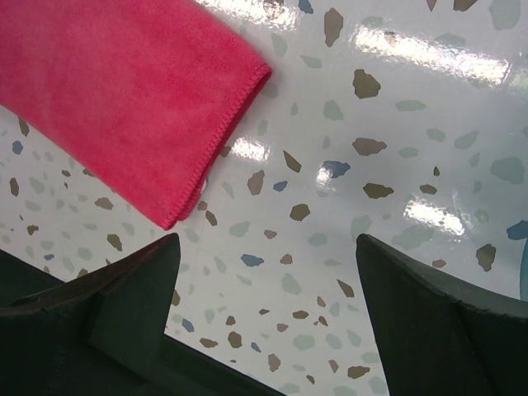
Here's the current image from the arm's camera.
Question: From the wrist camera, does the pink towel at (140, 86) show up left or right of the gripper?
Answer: left

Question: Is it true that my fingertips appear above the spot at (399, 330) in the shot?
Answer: yes

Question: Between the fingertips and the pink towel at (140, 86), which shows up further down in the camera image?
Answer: the fingertips

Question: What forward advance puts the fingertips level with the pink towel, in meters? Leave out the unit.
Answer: 0.132

